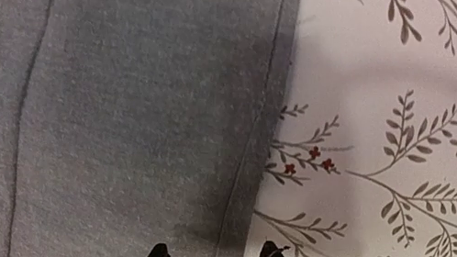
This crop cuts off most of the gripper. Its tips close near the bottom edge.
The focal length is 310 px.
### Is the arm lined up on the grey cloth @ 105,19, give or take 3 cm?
No.

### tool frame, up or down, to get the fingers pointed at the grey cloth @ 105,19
Up.

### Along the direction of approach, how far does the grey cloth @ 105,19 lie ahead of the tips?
45 mm.

